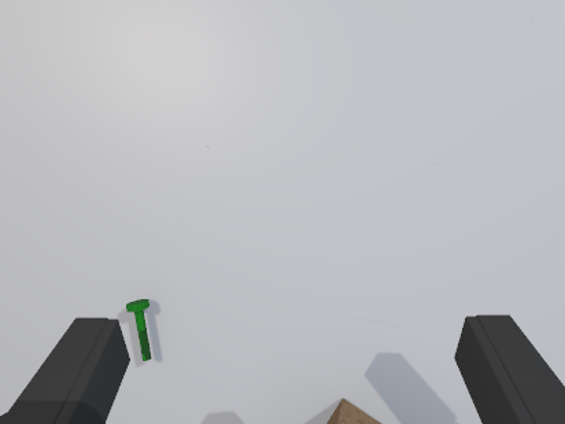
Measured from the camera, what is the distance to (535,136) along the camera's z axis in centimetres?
14.2

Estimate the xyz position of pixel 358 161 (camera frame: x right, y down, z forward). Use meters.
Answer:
(0.030, -0.020, 0.157)

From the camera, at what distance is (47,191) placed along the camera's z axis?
0.637 ft

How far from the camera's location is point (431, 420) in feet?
0.522

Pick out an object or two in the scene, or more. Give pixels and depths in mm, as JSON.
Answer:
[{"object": "bolt", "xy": [141, 325], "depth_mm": 180}]

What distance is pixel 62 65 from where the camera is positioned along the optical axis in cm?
18.6

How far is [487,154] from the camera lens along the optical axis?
0.146 meters

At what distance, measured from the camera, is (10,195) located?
20.0cm

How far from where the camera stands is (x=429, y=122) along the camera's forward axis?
0.491ft

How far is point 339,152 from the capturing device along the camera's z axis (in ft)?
0.521

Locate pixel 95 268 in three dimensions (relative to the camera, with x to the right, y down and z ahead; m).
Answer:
(-0.088, 0.026, 0.191)
